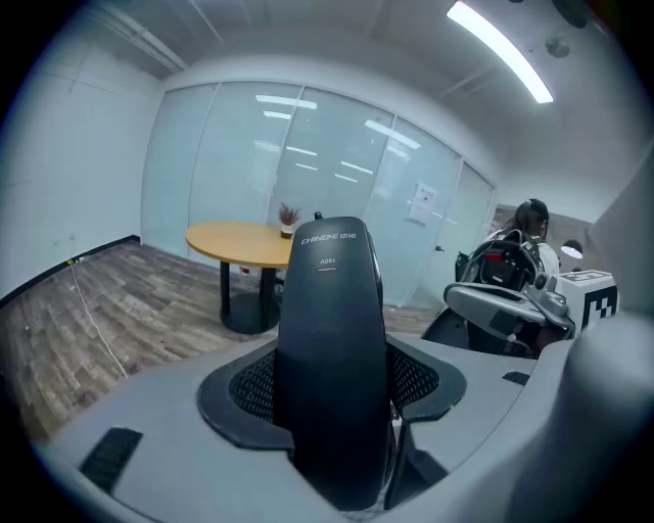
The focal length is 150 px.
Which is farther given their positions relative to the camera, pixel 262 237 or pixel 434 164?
pixel 434 164

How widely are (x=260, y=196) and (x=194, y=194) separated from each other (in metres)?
0.870

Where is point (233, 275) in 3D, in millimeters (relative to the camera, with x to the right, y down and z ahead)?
(-1182, 178, 1706)

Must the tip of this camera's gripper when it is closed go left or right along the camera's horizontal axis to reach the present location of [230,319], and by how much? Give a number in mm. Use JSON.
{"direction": "left", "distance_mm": 840}

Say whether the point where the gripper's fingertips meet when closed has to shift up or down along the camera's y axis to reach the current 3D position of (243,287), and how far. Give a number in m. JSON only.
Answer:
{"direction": "down", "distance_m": 0.246}

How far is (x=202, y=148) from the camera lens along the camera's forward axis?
1234 mm

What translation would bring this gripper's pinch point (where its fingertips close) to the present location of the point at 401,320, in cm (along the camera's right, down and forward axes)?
(91.7, 72.5, 173.1)

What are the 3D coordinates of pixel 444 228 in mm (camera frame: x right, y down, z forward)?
(1553, -445, 1810)

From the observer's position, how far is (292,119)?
1.254m

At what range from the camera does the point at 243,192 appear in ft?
4.877

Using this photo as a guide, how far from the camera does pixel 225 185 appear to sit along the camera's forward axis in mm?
1432

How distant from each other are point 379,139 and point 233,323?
2293 mm

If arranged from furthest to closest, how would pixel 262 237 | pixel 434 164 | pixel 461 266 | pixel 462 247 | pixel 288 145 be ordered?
pixel 462 247 > pixel 461 266 > pixel 434 164 > pixel 288 145 > pixel 262 237

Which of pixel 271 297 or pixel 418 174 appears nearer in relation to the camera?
pixel 271 297

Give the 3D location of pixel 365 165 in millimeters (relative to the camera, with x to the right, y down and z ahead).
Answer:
(378, -1025, 1492)

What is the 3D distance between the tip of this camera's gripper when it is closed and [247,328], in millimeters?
1297

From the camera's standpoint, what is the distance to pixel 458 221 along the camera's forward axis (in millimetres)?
1789

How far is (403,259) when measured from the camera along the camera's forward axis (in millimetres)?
1916

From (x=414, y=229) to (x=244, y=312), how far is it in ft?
6.836

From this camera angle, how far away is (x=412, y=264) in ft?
6.400

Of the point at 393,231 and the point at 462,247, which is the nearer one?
the point at 393,231

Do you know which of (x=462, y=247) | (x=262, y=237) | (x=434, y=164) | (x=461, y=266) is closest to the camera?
(x=262, y=237)

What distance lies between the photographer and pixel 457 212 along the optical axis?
1.747 metres

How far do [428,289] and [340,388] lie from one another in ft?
8.503

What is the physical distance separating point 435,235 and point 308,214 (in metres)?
1.684

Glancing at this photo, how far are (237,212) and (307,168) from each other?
3.011ft

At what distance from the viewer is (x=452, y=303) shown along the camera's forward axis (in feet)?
0.453
